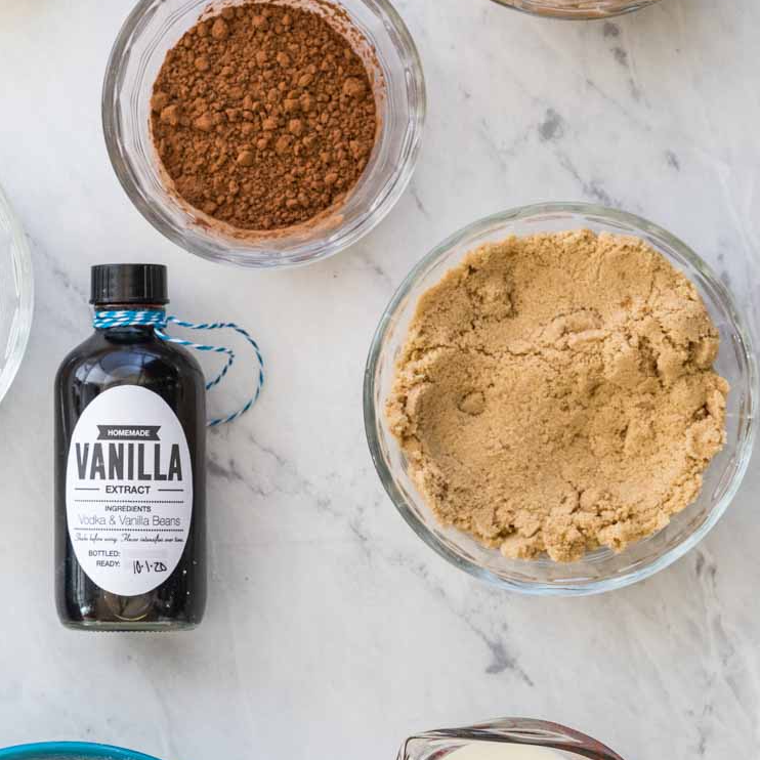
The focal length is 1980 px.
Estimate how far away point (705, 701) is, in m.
0.650
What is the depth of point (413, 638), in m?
0.649
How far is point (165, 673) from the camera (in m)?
0.647
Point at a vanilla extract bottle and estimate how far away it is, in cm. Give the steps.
Pixel: (128, 464)
Opposite edges: (128, 264), (132, 626)
Size in pixels = √((132 − 128)² + (626 − 264)²) = 362 px
Physical size ≈ 11.1 cm
Depth = focal length × physical size ÷ size in pixels = 1980 × 11.1 ÷ 362 = 60.7 cm
